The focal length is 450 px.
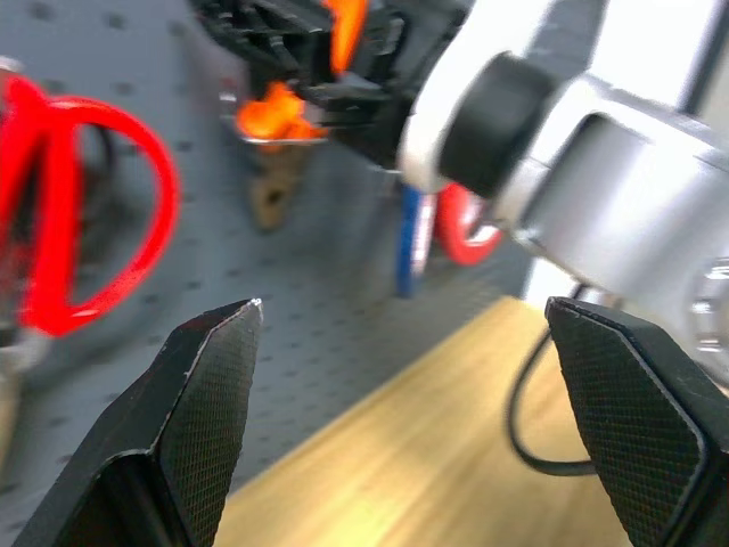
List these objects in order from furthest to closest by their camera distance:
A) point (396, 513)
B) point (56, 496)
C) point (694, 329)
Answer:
point (396, 513) → point (694, 329) → point (56, 496)

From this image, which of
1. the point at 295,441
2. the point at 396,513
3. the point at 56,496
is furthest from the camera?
the point at 295,441

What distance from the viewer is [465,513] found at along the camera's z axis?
34.4 centimetres

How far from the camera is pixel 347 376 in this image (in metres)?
0.451

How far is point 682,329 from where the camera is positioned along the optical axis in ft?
0.426

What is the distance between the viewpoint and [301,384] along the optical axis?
40.6cm

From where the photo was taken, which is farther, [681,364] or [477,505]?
[477,505]

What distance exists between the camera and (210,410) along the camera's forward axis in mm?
73

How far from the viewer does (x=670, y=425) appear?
64 millimetres

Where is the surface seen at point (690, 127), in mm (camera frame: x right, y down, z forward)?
(89, -40, 121)

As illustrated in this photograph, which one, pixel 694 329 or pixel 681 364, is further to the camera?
pixel 694 329

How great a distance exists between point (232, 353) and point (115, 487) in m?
0.033

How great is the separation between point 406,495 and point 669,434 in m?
0.327

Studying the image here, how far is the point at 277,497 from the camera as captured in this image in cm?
33.9

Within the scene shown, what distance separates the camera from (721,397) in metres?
0.064

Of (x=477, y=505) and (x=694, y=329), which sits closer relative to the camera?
(x=694, y=329)

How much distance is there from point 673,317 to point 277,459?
336 mm

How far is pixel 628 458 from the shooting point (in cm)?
7.4

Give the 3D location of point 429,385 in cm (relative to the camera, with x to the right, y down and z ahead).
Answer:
(6.8, 11.6, 46.8)

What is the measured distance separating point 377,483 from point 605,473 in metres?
0.310

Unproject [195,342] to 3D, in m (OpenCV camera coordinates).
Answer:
(-0.028, 0.011, 0.074)

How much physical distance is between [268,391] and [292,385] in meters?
0.024
